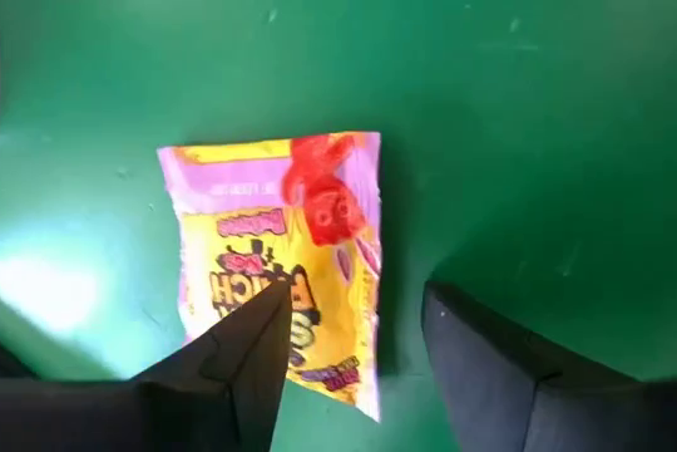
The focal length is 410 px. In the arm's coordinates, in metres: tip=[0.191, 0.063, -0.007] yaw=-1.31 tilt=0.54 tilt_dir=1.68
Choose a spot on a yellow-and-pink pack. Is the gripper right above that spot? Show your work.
Yellow-and-pink pack: pixel (280, 271)
Where the gripper would land: (362, 300)
Error right in the image ≈ -0.021 m
Error up in the image ≈ 0.008 m
Image right, in the arm's axes = (cos(yaw), sin(yaw)) = (cos(-1.31), sin(-1.31)) = (0.258, -0.966)
Image up, in the arm's axes = (-sin(yaw), cos(yaw)) = (0.966, 0.258)
Move = error right × image right + error up × image up = -0.021 × (0.258, -0.966) + 0.008 × (0.966, 0.258) = (0.002, 0.022) m
Goal = tip + move = (0.191, 0.063) + (0.002, 0.022) = (0.193, 0.085) m
Length of the move = √(0.002² + 0.022²) = 0.022 m
Lined up (within 0.02 m)? 0.022 ≥ 0.02, so no
